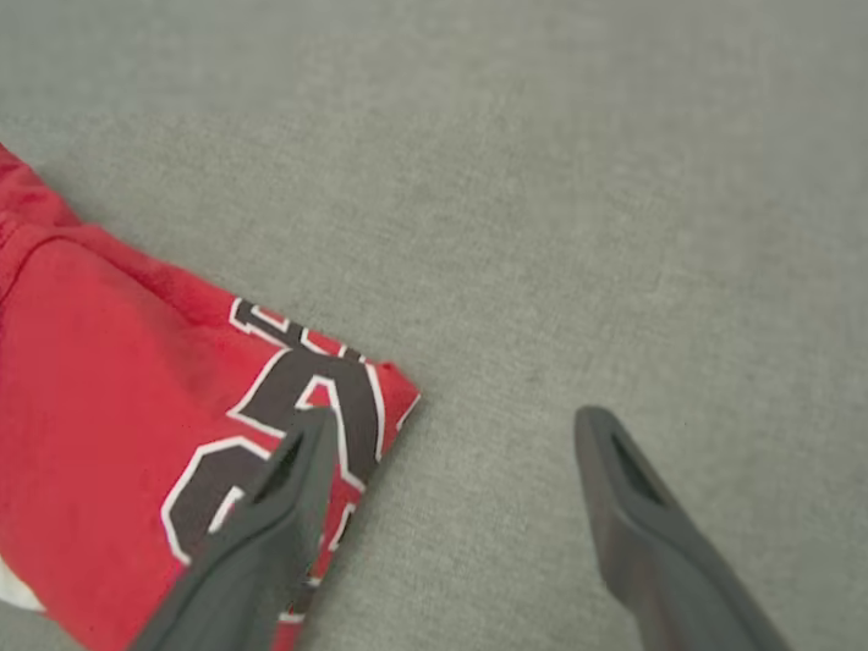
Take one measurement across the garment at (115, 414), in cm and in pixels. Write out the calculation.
Real size ≈ 13.1 cm
Opposite edges: (22, 581), (194, 275)
Apparent size = √((194 − 22)² + (581 − 275)²) = 351 px
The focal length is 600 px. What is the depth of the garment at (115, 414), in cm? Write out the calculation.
Distance from the camera = focal length × real size / apparent size = 600 × 13.1 / 351 = 22.4 cm
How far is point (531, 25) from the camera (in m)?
0.294
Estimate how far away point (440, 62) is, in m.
0.287
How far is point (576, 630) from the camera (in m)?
0.210
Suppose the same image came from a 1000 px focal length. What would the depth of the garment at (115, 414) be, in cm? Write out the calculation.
Distance from the camera = focal length × real size / apparent size = 1000 × 13.1 / 351 = 37.3 cm
